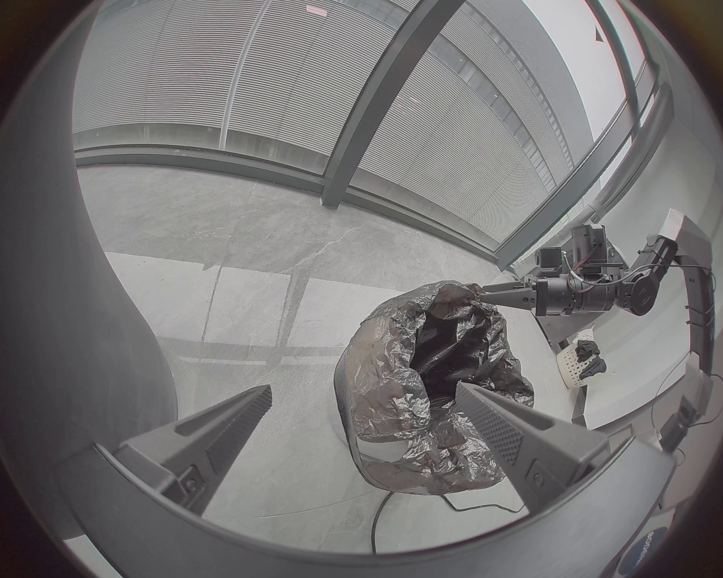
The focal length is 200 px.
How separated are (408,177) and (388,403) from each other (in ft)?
3.046

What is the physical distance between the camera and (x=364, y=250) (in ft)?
2.137

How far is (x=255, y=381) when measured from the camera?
0.962 feet

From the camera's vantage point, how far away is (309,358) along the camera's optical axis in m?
0.364

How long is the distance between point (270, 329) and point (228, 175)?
2.019ft

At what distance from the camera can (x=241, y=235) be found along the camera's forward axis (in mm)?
448

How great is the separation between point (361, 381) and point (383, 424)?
4.1 centimetres

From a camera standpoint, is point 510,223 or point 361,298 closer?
point 361,298

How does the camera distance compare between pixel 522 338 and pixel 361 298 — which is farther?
pixel 522 338

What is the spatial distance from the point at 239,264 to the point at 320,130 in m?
0.589

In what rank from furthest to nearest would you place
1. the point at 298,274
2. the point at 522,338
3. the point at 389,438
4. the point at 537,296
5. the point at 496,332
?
the point at 522,338, the point at 298,274, the point at 496,332, the point at 537,296, the point at 389,438

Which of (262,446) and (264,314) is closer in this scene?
(262,446)

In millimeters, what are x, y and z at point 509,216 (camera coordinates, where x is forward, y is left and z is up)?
(1139, -1061, 521)

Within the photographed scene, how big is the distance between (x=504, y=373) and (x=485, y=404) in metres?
0.223

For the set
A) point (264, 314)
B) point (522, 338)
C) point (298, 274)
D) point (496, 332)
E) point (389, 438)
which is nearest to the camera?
point (389, 438)

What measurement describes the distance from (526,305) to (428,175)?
85.4 centimetres

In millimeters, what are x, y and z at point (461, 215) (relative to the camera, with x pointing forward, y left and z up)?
(1056, -601, 450)

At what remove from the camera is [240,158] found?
0.577 meters

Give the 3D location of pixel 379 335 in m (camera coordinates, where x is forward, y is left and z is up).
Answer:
(0.175, -0.016, -0.042)

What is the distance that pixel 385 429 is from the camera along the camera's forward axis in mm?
132

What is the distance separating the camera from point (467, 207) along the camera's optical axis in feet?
3.336

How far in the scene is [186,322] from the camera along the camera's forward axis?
0.920 ft

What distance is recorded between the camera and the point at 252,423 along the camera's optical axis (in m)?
0.072
